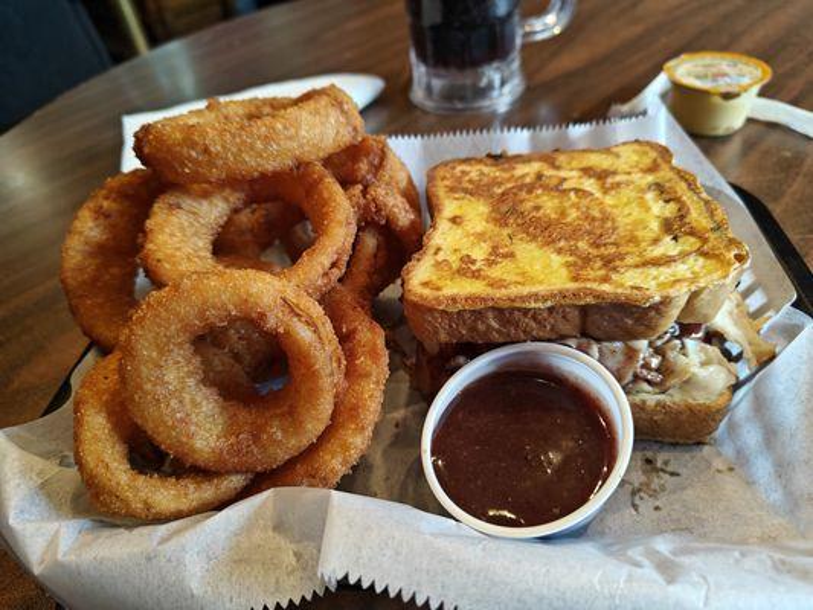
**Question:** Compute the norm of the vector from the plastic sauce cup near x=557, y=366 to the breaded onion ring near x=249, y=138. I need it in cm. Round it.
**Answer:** About 13cm

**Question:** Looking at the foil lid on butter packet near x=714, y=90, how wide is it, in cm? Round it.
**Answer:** About 5cm

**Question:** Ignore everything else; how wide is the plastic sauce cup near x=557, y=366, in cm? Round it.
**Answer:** About 7cm

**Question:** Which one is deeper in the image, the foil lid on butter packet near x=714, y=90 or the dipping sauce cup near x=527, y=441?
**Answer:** The foil lid on butter packet

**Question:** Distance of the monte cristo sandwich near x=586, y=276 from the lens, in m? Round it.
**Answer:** About 0.32m

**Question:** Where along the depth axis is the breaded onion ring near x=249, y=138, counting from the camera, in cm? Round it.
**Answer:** About 34cm

